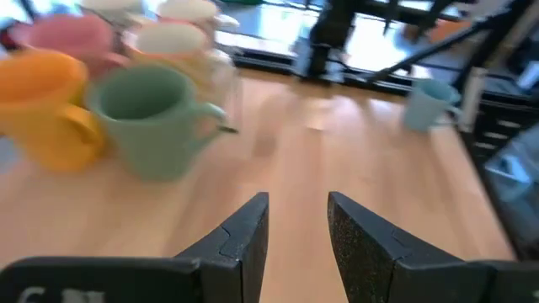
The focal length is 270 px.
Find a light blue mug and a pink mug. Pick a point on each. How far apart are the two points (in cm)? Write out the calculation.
Light blue mug: pixel (433, 97), depth ≈ 62.4 cm
Pink mug: pixel (76, 34), depth ≈ 31.3 cm
Offset across the image ≈ 59.9 cm
Depth offset = 62.4 - 31.3 = 31.1 cm
Total distance = sqrt(offset across the image^2 + depth offset^2) = sqrt(59.9^2 + 31.1^2) = 67.5 cm
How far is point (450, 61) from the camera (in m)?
0.736
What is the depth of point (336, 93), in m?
0.709
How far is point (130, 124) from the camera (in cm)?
22.5
